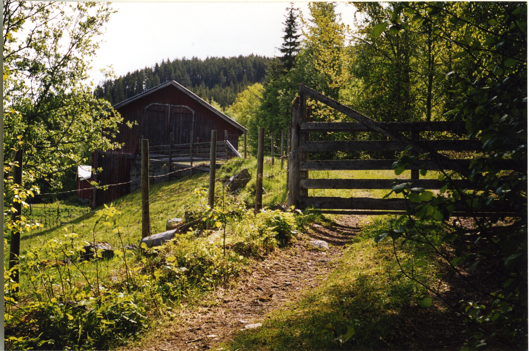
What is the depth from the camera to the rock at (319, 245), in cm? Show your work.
Opposite edges: (308, 242), (328, 245)
Real size across the line of sight: about 35.2 cm
Apparent size = sqrt((328 - 308)^2 + (245 - 242)^2) = 20 px
Focal length: about 340 px
Distance from the camera = focal length * real size / apparent size = 340 * 35.2 / 20 = 598.4 cm
